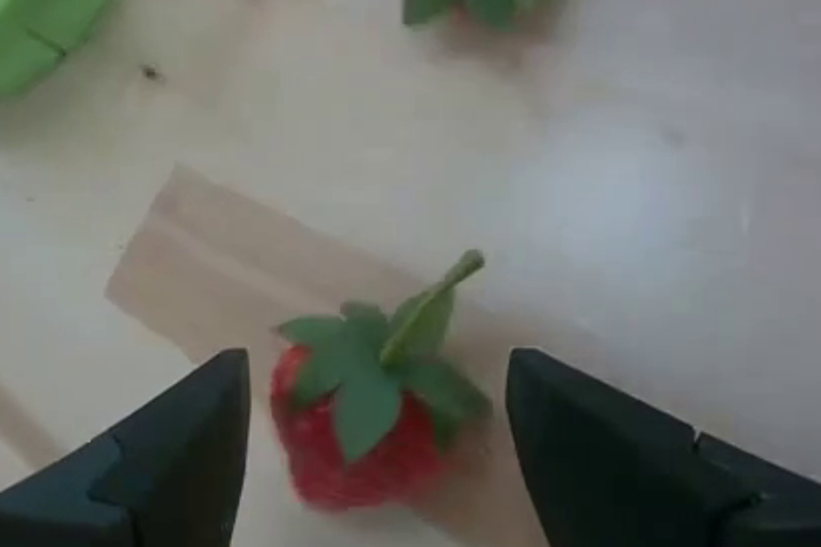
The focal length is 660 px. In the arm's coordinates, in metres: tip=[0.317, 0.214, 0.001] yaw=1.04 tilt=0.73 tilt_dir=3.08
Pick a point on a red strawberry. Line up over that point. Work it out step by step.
Red strawberry: at (367, 423)
Spot straight below the gripper: (382, 372)
Error right in the picture ≈ 0.001 m
Error up in the picture ≈ -0.008 m
Picture right, in the arm's axes = (cos(yaw), sin(yaw)) = (cos(1.04), sin(1.04)) = (0.506, 0.862)
Picture up, in the arm's axes = (-sin(yaw), cos(yaw)) = (-0.862, 0.506)
Move = error right · picture right + error up · picture up = 0.001 · (0.506, 0.862) + (-0.008) · (-0.862, 0.506) = (0.007, -0.003) m
Goal = tip + move = (0.317, 0.214) + (0.007, -0.003) = (0.324, 0.211) m
Distance to move = √(0.007² + (-0.003)²) = 0.008 m
Lined up before moving (within 0.02 m)? 0.008 < 0.02, so yes
